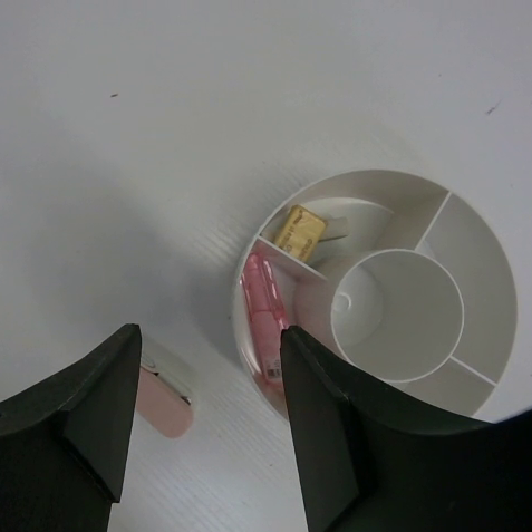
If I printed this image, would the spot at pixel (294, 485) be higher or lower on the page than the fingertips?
lower
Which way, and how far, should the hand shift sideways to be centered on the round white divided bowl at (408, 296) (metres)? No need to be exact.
right by 0.10
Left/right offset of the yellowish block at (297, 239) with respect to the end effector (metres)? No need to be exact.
right by 0.05
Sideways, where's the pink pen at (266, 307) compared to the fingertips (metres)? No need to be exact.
right by 0.03
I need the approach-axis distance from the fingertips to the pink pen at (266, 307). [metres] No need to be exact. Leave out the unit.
0.06
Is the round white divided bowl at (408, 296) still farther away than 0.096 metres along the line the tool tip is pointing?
no
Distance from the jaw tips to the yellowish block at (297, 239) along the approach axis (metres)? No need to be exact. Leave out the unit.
0.10
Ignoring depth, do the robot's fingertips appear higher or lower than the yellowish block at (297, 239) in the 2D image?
lower
